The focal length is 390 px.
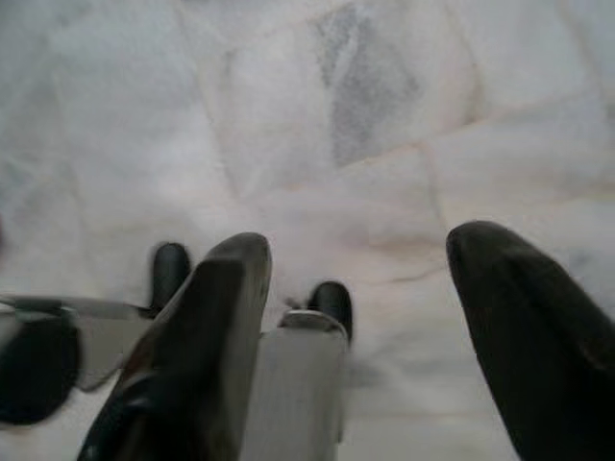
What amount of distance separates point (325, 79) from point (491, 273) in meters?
0.610

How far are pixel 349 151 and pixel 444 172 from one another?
0.155 m

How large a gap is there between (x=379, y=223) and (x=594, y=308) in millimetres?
574

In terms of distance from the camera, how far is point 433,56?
23.87 inches

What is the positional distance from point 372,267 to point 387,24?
388mm

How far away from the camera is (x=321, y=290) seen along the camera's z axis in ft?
2.068

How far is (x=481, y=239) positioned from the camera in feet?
0.278

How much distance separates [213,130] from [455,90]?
396mm

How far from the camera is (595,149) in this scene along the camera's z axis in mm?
590

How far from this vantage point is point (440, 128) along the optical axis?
0.613 m

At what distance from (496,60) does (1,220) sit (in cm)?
89.0

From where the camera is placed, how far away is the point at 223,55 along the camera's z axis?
646 millimetres

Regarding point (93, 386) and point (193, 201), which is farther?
point (193, 201)

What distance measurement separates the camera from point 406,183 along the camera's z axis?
2.045ft

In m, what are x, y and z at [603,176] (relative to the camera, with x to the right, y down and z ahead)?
(0.457, -0.075, 0.591)

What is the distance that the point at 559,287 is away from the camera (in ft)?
0.212

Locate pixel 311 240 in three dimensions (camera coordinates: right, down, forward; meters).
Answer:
(0.009, 0.025, 0.643)

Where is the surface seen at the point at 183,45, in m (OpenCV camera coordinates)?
(-0.207, -0.303, 0.650)

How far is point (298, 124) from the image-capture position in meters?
0.640

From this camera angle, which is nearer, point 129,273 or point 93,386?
point 93,386
